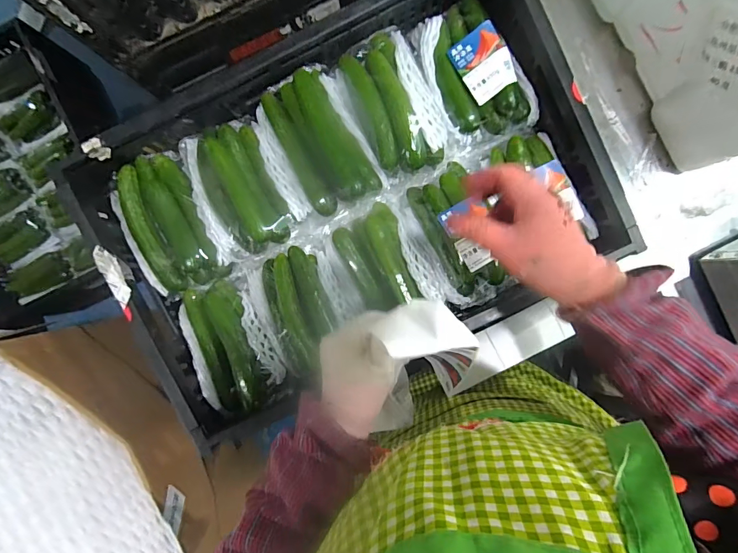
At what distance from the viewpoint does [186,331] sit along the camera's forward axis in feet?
1.78

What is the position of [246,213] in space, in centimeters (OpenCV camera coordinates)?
(-14.7, -7.4, 49.9)

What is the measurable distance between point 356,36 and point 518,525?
52.8 centimetres

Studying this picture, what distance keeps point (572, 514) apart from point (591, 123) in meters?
0.44

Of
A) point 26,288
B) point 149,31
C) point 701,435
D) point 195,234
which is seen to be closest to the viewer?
point 701,435

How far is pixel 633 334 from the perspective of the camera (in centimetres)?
29.0

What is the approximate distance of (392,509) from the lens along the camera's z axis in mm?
183

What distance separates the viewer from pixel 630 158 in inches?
19.07

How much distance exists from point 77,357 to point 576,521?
952 millimetres

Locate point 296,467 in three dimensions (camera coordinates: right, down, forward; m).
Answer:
(-0.060, 0.160, 0.321)

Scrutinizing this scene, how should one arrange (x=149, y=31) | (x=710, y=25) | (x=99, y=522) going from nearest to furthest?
(x=710, y=25), (x=149, y=31), (x=99, y=522)

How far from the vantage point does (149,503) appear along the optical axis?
0.70 m

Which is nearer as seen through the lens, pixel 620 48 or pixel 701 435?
pixel 701 435

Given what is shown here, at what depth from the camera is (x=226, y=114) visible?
53.7 cm

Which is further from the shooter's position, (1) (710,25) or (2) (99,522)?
(2) (99,522)

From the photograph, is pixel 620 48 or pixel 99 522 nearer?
pixel 620 48

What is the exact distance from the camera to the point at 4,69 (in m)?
1.09

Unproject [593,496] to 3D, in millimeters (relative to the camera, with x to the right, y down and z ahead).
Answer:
(102, 100, 168)

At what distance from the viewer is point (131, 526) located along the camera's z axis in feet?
2.36

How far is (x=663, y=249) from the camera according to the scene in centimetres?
59.6

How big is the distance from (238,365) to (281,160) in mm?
267

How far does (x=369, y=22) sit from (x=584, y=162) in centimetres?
30.4

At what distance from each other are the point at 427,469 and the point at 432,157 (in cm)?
38.9
